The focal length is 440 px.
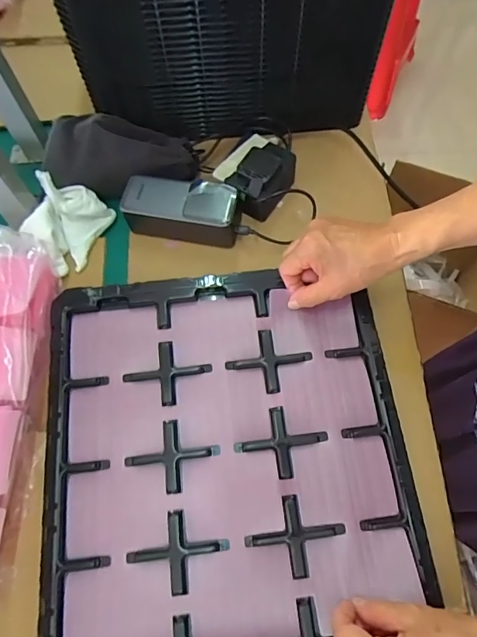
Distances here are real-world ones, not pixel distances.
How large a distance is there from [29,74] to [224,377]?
2.050 ft

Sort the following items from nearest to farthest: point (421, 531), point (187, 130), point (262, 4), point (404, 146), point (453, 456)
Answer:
point (421, 531)
point (262, 4)
point (453, 456)
point (187, 130)
point (404, 146)

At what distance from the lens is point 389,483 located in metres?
0.41

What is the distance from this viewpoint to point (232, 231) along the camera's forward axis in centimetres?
50.9

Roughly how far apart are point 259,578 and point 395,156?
5.436ft

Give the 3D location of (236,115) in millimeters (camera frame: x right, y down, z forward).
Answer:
(-2, -256, 560)

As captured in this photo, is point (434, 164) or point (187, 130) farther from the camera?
point (434, 164)

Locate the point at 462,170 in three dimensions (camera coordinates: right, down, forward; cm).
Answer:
(83.3, -55.0, 162.8)

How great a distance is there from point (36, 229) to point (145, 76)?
0.21 meters

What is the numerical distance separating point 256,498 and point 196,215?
0.985 feet

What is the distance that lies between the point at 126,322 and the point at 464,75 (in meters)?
1.88

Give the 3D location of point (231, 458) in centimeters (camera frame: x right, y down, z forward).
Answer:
(-0.7, 13.3, 41.8)

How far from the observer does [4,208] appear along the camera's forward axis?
48.8 centimetres

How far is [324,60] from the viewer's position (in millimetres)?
500

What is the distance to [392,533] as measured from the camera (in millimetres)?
388

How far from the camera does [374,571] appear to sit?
376 millimetres

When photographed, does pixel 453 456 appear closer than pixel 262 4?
No

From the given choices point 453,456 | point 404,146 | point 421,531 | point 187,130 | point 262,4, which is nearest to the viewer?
point 421,531

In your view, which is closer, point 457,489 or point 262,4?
point 262,4

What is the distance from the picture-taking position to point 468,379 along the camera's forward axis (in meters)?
0.48

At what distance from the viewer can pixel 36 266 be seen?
0.43m

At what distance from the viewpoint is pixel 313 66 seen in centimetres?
50.6

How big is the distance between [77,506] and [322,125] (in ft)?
1.72
